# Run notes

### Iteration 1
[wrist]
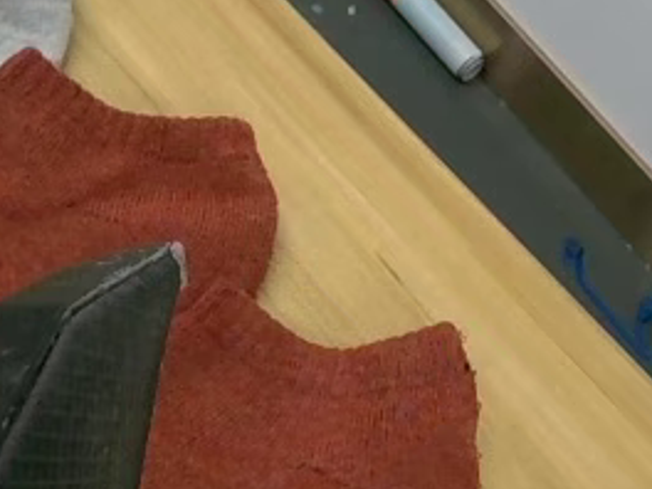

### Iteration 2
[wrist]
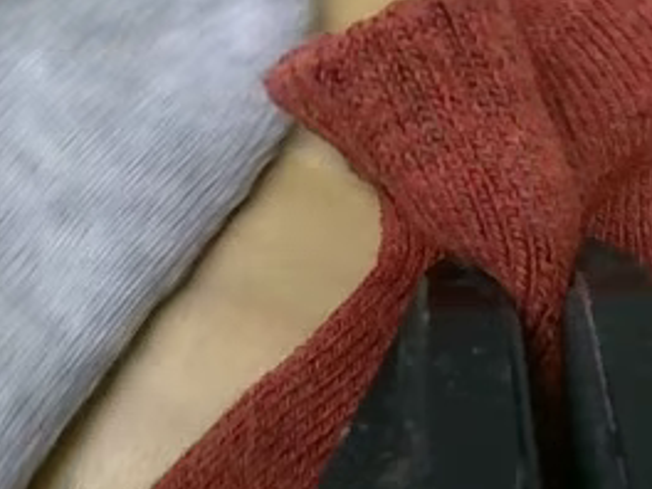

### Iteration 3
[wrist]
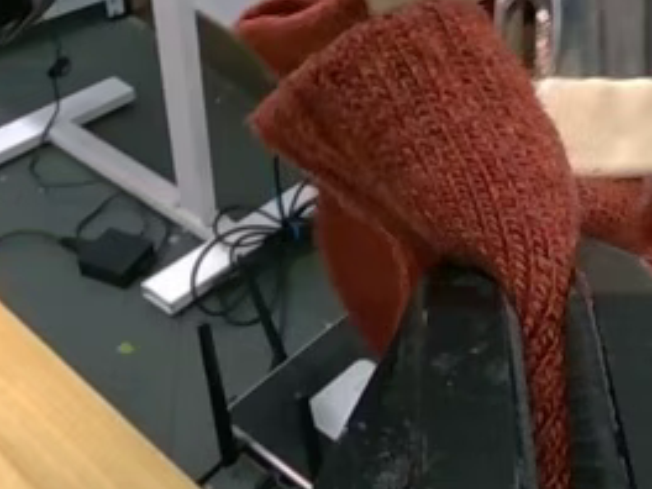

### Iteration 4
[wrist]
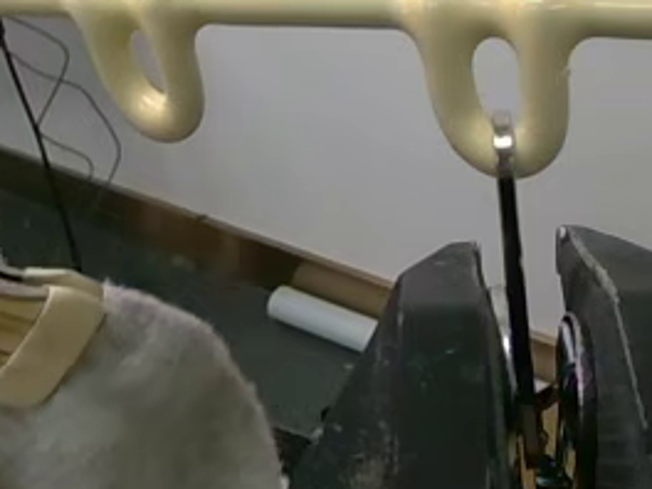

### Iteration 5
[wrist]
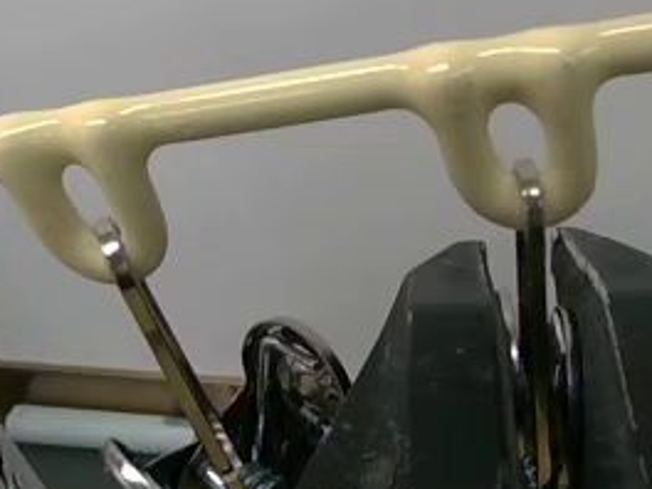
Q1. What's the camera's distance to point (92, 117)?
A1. 10.9 cm

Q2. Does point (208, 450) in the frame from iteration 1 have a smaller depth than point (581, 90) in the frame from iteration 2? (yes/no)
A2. No

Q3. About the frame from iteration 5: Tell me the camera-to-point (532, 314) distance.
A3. 9.2 cm

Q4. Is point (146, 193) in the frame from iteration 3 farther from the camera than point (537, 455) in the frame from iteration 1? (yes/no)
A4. Yes

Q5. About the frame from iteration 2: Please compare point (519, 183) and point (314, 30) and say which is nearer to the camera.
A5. Point (519, 183)

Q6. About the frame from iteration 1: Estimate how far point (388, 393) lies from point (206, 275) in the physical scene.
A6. 5.9 cm

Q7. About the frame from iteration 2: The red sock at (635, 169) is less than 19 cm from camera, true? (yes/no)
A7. Yes

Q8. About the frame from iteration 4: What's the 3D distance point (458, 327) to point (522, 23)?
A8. 3.8 cm

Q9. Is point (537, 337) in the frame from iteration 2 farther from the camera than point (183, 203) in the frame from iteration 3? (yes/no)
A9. No

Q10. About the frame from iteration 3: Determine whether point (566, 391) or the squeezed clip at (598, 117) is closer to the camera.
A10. Point (566, 391)

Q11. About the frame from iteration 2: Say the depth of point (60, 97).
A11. 11.7 cm

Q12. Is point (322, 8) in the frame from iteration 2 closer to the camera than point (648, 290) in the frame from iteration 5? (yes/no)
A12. No

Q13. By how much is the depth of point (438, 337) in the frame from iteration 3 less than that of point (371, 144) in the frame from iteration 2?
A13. 2.7 cm

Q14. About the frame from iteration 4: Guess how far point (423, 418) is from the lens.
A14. 6.9 cm

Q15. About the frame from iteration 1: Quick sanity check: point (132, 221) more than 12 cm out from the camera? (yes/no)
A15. Yes

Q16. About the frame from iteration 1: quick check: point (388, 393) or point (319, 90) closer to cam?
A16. Point (388, 393)

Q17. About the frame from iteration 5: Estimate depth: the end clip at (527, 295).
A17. 9.2 cm

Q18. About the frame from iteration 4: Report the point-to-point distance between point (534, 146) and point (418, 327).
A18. 3.5 cm

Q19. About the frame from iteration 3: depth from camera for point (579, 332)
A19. 7.3 cm

